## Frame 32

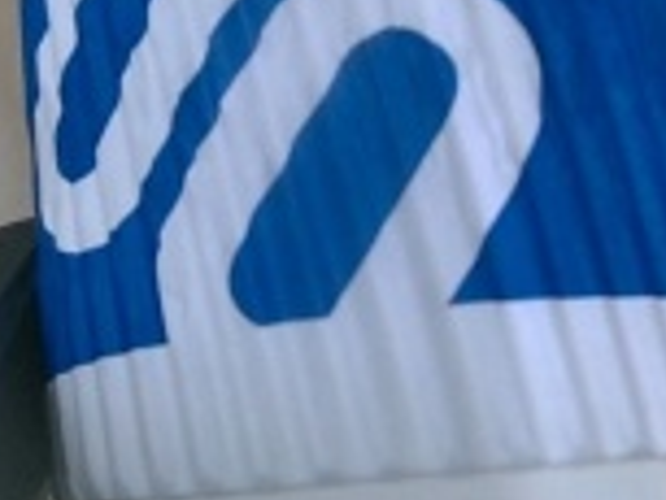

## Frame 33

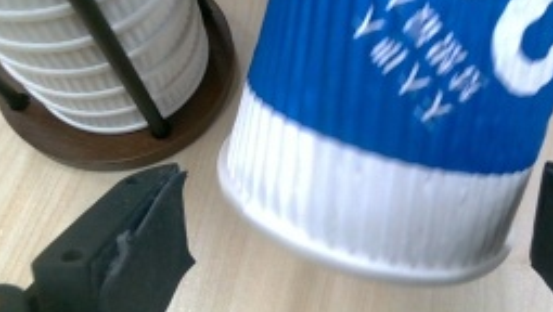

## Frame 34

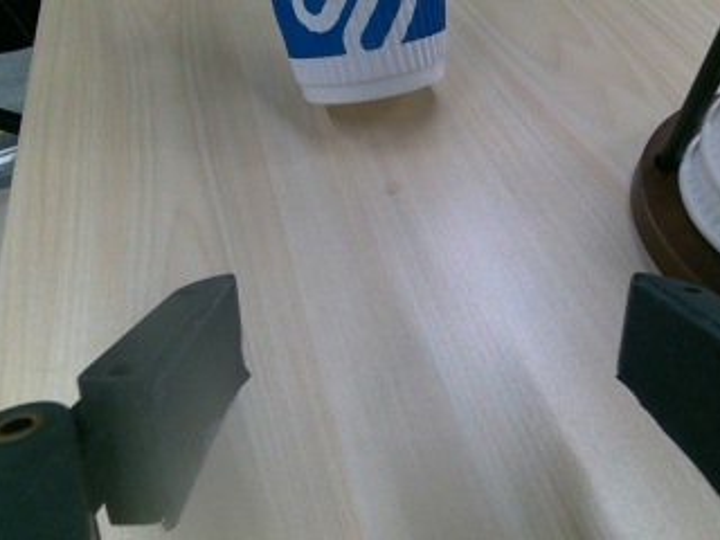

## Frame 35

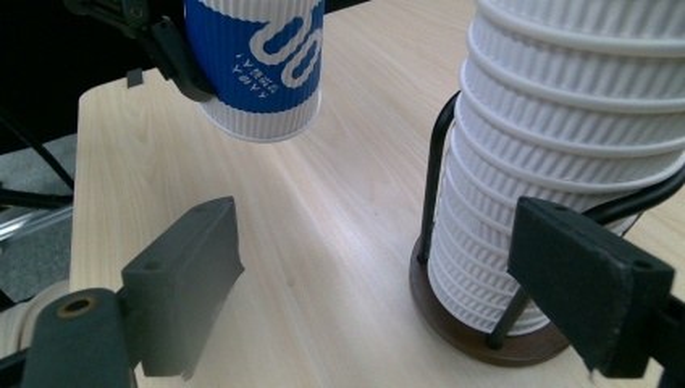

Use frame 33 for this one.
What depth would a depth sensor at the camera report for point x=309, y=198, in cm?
8.8
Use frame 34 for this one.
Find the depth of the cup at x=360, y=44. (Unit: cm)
16.5
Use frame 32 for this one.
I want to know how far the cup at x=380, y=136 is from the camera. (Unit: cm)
6.6
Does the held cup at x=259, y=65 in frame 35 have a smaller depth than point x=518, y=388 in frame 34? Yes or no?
no
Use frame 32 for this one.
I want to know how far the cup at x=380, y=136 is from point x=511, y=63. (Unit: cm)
1.1
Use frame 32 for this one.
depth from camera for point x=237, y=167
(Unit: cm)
6.7
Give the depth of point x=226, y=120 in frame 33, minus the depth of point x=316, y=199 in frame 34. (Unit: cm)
3.8
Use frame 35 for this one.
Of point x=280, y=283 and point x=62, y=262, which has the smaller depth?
point x=280, y=283
